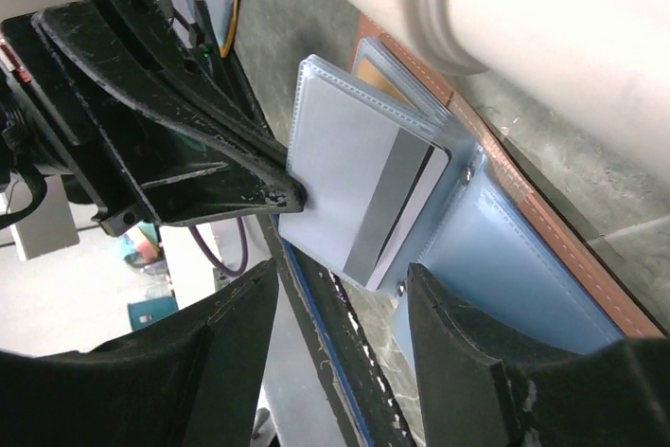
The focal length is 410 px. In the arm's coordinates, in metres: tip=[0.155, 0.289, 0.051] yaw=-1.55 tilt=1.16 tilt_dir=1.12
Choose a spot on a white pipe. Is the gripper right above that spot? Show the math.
White pipe: pixel (631, 59)
Going straight down, the gripper lands at: (406, 252)
Offset right in the picture ≈ 0.096 m
Offset up in the picture ≈ 0.078 m
Picture right, in the arm's axes = (cos(yaw), sin(yaw)) = (cos(-1.55), sin(-1.55)) = (0.021, -1.000)
Picture up, in the arm's axes = (-sin(yaw), cos(yaw)) = (1.000, 0.021)
Move = offset right × picture right + offset up × picture up = 0.096 × (0.021, -1.000) + 0.078 × (1.000, 0.021) = (0.080, -0.094) m
Target = tip + move = (0.155, 0.289) + (0.080, -0.094) = (0.235, 0.195) m
Distance to move = √(0.080² + (-0.094)²) = 0.123 m
Lined up (within 0.02 m)? 0.123 ≥ 0.02, so no
